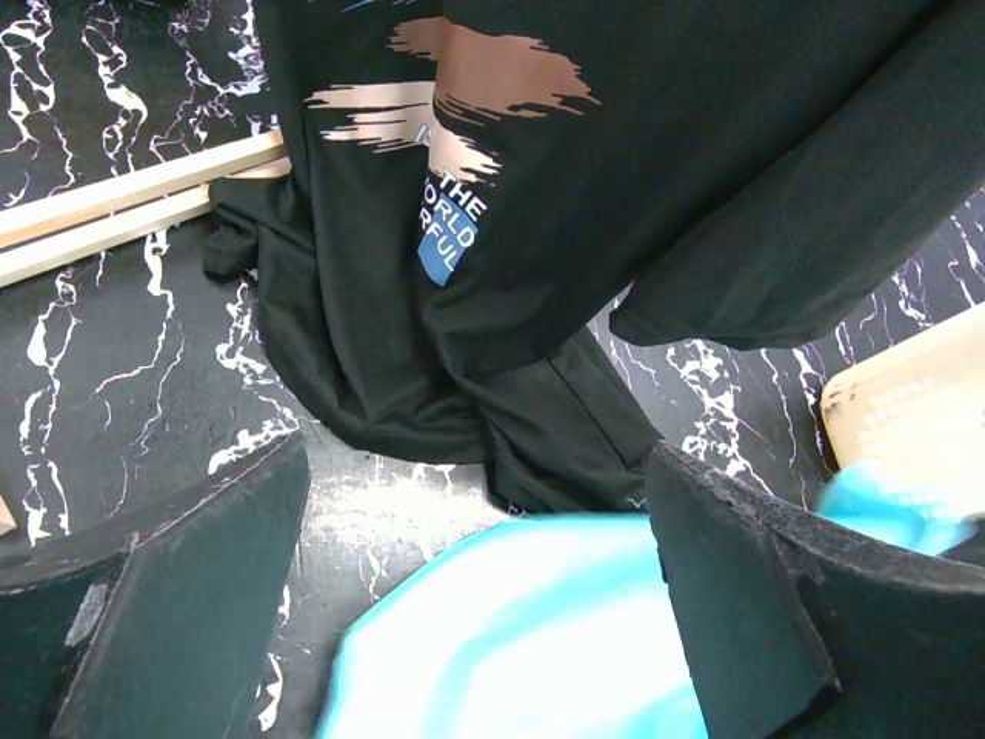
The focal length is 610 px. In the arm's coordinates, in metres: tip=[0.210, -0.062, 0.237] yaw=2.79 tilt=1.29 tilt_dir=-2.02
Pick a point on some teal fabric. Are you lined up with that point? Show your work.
Teal fabric: pixel (534, 630)
Going straight down, the gripper lands at: (356, 550)
Gap right in the image ~ 0.088 m
Gap up in the image ~ -0.041 m
Image right, in the arm's axes = (cos(yaw), sin(yaw)) = (cos(2.79), sin(2.79)) = (-0.939, 0.344)
Image up, in the arm's axes = (-sin(yaw), cos(yaw)) = (-0.344, -0.939)
Move = gap right * image right + gap up * image up = 0.088 * (-0.939, 0.344) + (-0.041) * (-0.344, -0.939) = (-0.069, 0.069) m
Target = tip + move = (0.210, -0.062) + (-0.069, 0.069) = (0.141, 0.007) m
Length of the move = sqrt((-0.069)**2 + 0.069**2) = 0.098 m
Lined up (within 0.02 m)? 0.098 >= 0.02, so no
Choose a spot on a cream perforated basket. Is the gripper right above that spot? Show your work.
Cream perforated basket: pixel (904, 411)
Going straight down, the gripper lands at: (356, 550)
Gap right in the image ~ 0.355 m
Gap up in the image ~ 0.096 m
Image right, in the arm's axes = (cos(yaw), sin(yaw)) = (cos(2.79), sin(2.79)) = (-0.939, 0.344)
Image up, in the arm's axes = (-sin(yaw), cos(yaw)) = (-0.344, -0.939)
Move = gap right * image right + gap up * image up = 0.355 * (-0.939, 0.344) + 0.096 * (-0.344, -0.939) = (-0.366, 0.032) m
Target = tip + move = (0.210, -0.062) + (-0.366, 0.032) = (-0.156, -0.030) m
Length of the move = sqrt((-0.366)**2 + 0.032**2) = 0.367 m
Lined up (within 0.02 m)? 0.367 >= 0.02, so no
